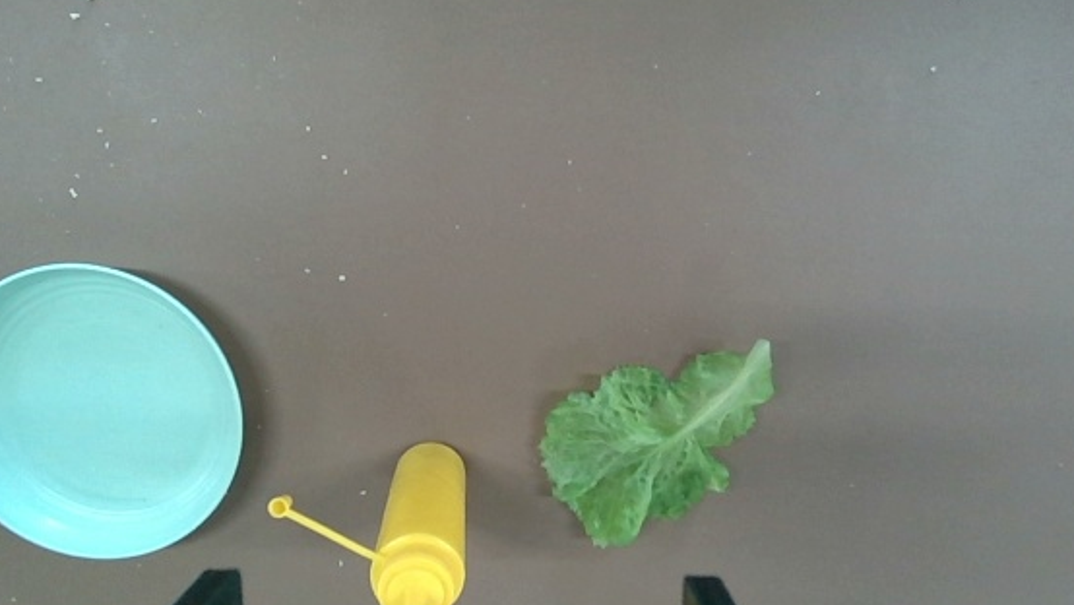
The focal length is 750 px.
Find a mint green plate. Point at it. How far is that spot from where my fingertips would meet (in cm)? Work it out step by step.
Where the fingertips would meet: pixel (469, 592), depth ≈ 16.4 cm
Mint green plate: pixel (90, 408), depth ≈ 50.1 cm
Ahead = object depth - fingertip depth = 50.1 - 16.4 = 33.7 cm
Right of the fingertips ≈ -27.7 cm
Down from the fingertips ≈ 0.0 cm
Distance = √(ahead² + right² + down²) = √(33.7² + (-27.7)² + 0.0²) = 43.6 cm
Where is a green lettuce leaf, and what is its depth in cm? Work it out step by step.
Position in the image: (627, 446)
Edges: (553, 491), (770, 379)
Span in pixels = √((770 - 553)² + (491 - 379)²) = 244 px
Actual span ≈ 15.9 cm
Depth = focal length · actual span / span in pixels = 750 · 15.9 / 244 = 48.9 cm
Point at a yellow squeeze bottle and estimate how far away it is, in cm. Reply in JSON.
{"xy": [421, 547], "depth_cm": 37.3}
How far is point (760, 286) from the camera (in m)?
0.489
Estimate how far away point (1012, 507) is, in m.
0.518
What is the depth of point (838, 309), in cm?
49.2
